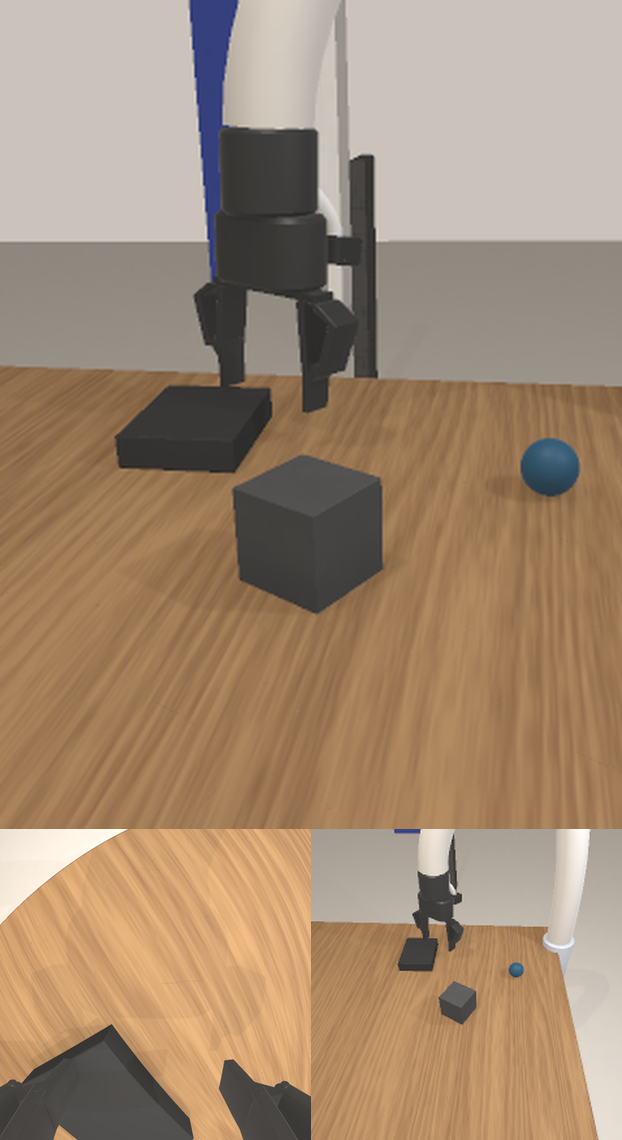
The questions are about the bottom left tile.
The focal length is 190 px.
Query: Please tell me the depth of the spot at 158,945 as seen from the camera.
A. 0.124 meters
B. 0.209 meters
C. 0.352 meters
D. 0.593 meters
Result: A
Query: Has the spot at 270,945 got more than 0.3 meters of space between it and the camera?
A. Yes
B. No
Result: B
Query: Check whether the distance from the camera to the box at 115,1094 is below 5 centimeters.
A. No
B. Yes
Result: A
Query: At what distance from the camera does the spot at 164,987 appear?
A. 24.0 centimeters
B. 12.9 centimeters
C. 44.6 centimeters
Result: B
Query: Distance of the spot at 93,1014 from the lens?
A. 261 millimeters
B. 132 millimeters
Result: B
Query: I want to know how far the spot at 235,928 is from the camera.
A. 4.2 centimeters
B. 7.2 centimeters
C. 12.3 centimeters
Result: C
